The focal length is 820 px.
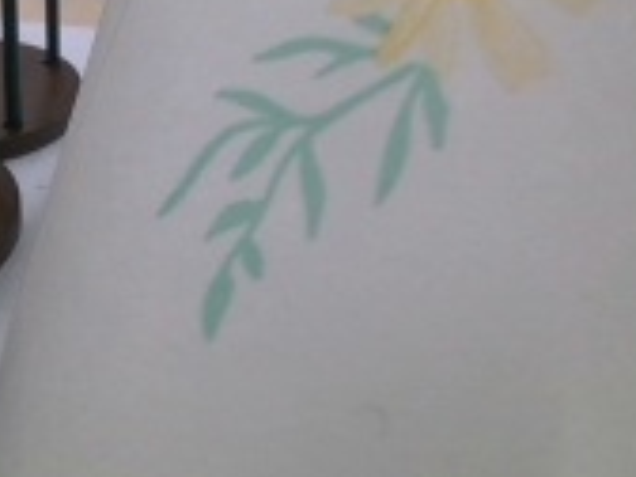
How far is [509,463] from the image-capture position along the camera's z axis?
5.4 centimetres

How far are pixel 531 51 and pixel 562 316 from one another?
19 mm

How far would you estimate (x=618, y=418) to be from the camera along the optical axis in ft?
0.184

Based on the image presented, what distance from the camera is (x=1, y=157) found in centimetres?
34.0

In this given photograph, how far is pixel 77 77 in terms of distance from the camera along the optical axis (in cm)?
39.6

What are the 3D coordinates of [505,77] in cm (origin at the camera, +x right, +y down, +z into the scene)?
(1.3, -1.2, 6.0)

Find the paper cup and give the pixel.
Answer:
(406,240)

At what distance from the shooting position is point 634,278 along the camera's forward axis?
60mm

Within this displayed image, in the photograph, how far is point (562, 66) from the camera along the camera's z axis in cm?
6.1

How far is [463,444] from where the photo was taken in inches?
2.12

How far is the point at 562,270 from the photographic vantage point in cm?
5.8

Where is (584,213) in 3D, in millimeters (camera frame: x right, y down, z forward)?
(18, -2, 59)
